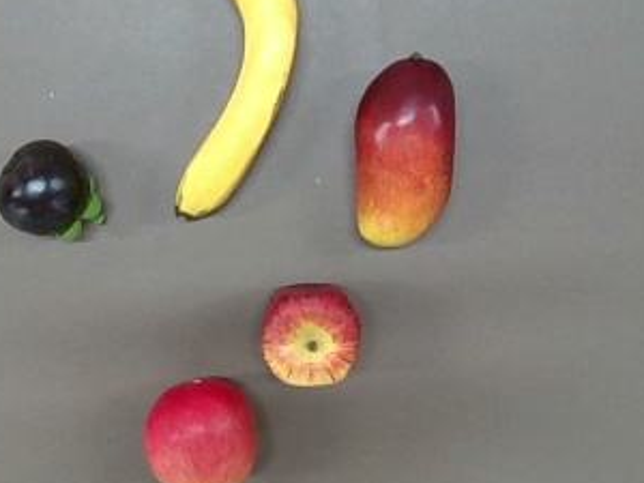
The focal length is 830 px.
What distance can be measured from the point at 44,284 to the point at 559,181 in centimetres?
36.4

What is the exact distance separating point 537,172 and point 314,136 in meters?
0.15

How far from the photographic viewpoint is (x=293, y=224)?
1.890ft

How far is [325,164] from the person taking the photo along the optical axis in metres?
0.57

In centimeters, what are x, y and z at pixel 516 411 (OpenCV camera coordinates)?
(13.6, 12.0, 60.2)

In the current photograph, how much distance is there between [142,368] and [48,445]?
0.307 ft

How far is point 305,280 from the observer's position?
1.913 feet

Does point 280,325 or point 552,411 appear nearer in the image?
point 280,325

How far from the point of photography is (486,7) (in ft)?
1.82

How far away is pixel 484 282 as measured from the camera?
586mm

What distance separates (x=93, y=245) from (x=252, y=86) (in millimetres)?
162

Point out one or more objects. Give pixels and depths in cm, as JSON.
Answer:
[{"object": "fruit group", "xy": [202, 438], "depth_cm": 53.1}]

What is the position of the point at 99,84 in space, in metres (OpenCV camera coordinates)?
(-0.152, -0.107, 0.555)

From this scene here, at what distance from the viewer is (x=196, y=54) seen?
554mm

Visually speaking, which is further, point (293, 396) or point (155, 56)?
point (293, 396)

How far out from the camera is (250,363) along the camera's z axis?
592 mm

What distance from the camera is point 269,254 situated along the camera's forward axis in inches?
22.80
